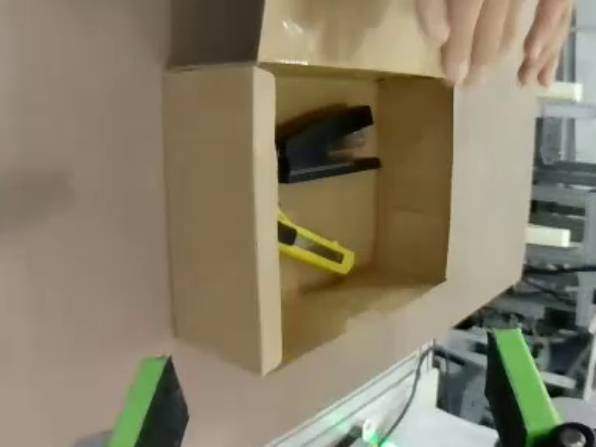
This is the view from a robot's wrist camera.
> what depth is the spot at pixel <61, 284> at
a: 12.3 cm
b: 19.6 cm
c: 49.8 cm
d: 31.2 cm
d
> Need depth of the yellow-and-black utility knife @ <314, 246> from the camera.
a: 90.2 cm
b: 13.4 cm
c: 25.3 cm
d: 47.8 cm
d
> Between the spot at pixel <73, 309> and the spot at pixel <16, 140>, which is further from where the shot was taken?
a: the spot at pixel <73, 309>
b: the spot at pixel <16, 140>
a
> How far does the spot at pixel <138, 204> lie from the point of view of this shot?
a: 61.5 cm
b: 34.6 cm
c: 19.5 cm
b
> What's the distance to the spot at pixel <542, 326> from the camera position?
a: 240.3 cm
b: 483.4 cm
a
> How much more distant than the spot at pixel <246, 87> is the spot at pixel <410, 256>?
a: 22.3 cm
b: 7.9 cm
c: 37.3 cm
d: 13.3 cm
a
